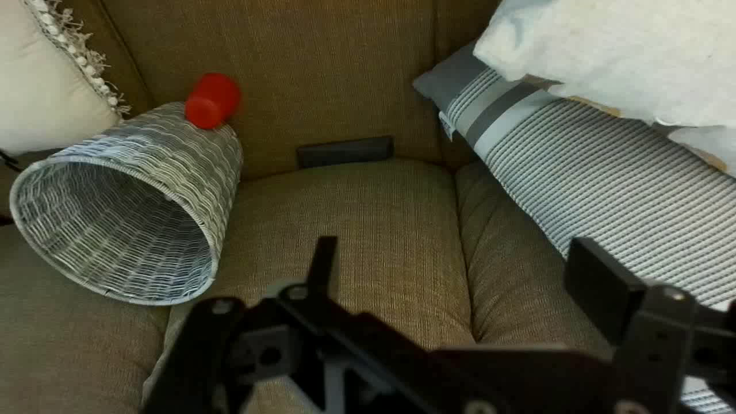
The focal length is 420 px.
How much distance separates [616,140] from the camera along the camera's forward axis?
0.531 m

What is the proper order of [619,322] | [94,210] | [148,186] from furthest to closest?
[148,186], [94,210], [619,322]

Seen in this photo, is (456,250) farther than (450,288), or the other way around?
(456,250)

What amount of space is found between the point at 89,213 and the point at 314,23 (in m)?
0.490

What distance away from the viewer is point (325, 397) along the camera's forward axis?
0.101 meters

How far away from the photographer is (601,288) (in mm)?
135

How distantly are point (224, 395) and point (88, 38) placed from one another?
807 millimetres

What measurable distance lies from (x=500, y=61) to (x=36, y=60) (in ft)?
2.162

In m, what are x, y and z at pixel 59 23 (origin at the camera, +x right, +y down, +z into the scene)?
(-0.472, -0.281, 0.641)

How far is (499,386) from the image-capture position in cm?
8.5

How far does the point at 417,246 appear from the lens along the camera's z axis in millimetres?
687

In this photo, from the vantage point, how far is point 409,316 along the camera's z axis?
609mm

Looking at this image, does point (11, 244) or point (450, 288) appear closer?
point (450, 288)

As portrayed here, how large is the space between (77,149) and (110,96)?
0.222 m

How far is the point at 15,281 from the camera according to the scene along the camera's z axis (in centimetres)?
75.6

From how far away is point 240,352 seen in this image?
10.3 centimetres

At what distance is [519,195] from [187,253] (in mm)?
569

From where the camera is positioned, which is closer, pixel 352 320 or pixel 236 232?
pixel 352 320

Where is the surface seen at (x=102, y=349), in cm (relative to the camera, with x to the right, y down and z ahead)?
(-43.0, 22.5, 67.6)

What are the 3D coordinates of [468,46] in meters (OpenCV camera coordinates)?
(0.156, -0.259, 0.671)

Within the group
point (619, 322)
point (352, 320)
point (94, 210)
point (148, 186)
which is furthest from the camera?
point (148, 186)

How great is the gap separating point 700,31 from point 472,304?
0.441m

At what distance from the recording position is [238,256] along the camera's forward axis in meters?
0.722
